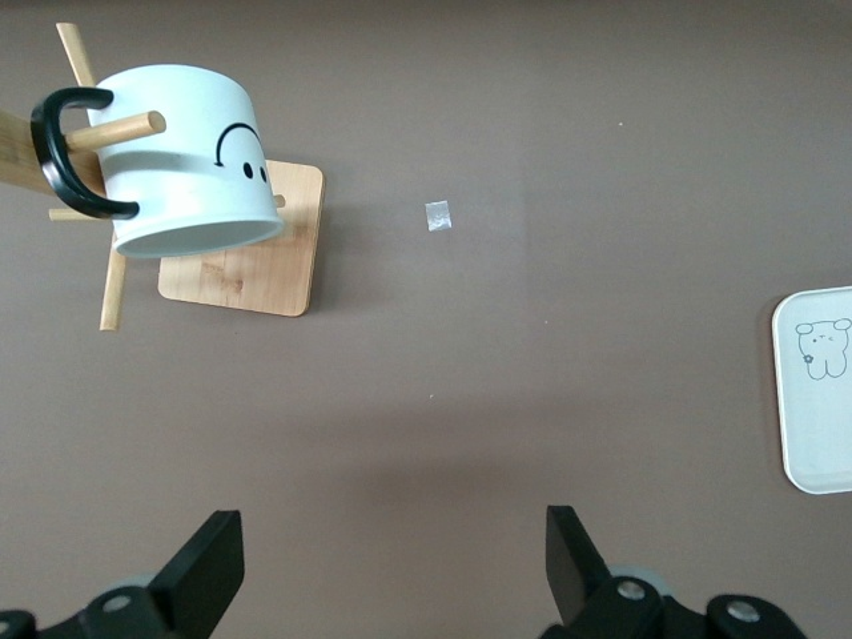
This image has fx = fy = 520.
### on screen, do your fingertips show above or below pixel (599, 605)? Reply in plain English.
In the 2D image, the fingertips are above pixel (599, 605).

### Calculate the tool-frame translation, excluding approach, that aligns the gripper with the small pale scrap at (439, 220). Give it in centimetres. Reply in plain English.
In gripper coordinates, pointing the fingers straight at the small pale scrap at (439, 220) calls for a shift of 2.0 centimetres right and 13.9 centimetres up.

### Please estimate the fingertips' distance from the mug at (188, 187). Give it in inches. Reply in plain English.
Measured at the fingertips, my distance to the mug at (188, 187) is 7.6 inches.

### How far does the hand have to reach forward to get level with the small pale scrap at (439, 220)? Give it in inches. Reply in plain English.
The gripper's remaining advance to be level with the small pale scrap at (439, 220) is 15.6 inches.

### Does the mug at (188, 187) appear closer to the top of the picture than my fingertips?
Yes.

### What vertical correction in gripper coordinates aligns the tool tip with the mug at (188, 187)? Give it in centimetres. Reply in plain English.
The up/down move of the end effector in its own frame that lines it up with the mug at (188, 187) is 12.2 centimetres up.

